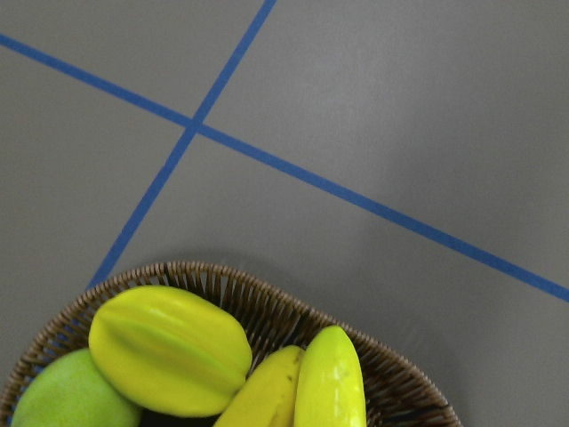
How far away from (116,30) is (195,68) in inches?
3.27

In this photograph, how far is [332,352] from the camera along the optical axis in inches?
8.80

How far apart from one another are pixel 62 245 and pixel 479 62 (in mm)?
388

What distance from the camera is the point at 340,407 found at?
0.670 ft

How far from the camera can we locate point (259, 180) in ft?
1.113

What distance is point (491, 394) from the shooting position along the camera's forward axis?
30.0 cm

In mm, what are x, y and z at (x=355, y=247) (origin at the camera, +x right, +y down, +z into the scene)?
(56, 28, 327)

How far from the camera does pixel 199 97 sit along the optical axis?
1.169 feet

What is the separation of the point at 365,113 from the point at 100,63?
0.238 meters

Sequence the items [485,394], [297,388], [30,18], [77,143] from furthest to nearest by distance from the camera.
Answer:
1. [30,18]
2. [77,143]
3. [485,394]
4. [297,388]

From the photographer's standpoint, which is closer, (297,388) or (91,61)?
(297,388)

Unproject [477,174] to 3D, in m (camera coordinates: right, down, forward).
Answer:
(0.161, -0.031, 0.342)

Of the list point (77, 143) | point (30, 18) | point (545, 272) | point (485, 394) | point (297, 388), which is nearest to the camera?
point (297, 388)

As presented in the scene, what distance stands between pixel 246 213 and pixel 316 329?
10.9 cm

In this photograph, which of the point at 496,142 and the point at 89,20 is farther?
the point at 89,20

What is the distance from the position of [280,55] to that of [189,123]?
10.2 centimetres

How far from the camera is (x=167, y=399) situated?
9.53 inches

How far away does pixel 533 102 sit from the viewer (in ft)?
1.175

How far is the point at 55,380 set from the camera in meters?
0.230

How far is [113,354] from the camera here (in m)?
0.240

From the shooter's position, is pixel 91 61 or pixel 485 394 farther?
pixel 91 61

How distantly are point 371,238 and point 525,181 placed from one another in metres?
0.141

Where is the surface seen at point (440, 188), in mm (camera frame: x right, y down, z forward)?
(129, -20, 339)
